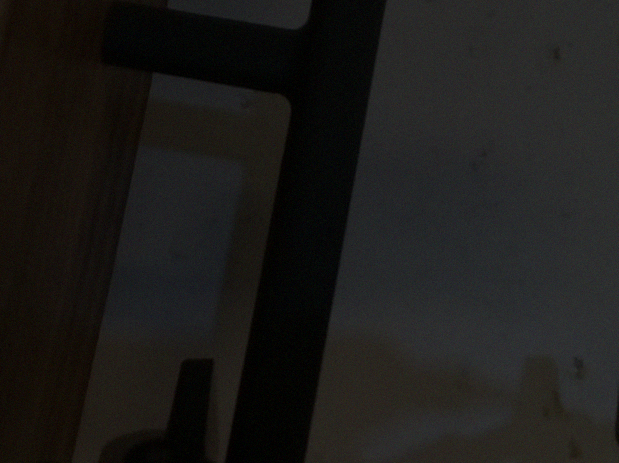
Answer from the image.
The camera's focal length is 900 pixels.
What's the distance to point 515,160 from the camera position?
25.0 cm
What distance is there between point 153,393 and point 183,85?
8.7 cm
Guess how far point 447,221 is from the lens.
24.8 cm
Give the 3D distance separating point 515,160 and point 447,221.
2.5 cm
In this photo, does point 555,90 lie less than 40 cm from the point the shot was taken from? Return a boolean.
true
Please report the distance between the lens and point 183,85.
25.5 cm
